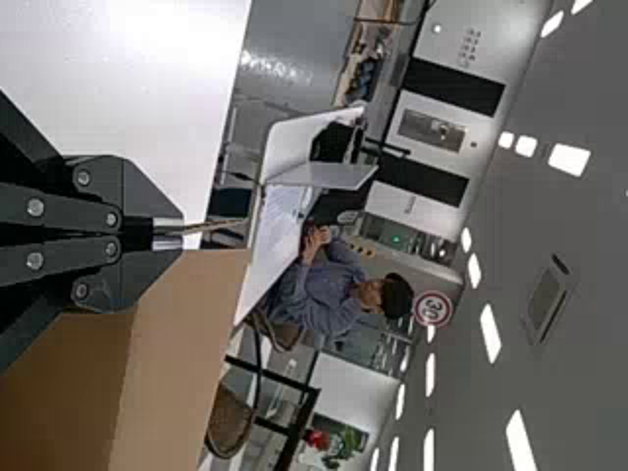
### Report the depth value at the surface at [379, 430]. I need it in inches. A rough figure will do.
approx. 419 inches

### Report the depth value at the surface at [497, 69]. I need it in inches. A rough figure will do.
approx. 356 inches

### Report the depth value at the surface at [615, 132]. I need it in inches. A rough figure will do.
approx. 146 inches

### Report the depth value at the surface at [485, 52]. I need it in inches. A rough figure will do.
approx. 356 inches

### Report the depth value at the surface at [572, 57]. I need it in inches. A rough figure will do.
approx. 232 inches

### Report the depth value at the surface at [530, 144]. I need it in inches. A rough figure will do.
approx. 261 inches

